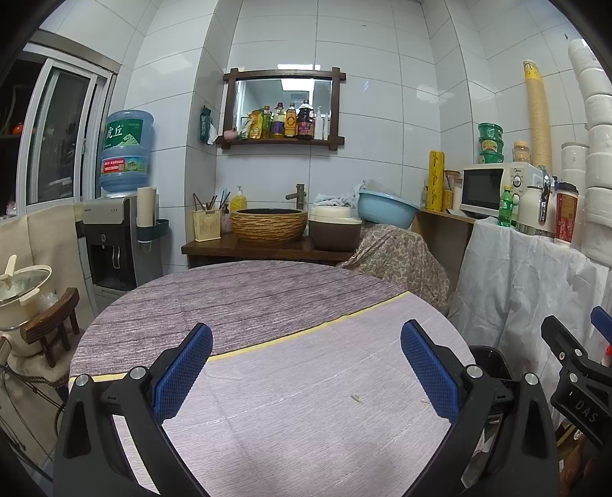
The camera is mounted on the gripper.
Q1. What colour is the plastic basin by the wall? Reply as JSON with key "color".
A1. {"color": "light blue"}

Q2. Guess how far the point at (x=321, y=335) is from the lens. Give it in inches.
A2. 16.1 inches

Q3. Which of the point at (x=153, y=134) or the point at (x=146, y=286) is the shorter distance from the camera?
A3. The point at (x=146, y=286)

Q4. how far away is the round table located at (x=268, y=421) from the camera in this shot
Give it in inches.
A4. 8.8 inches

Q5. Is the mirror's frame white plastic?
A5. No, it's dark brown wood.

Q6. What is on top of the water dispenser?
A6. A large water jug.

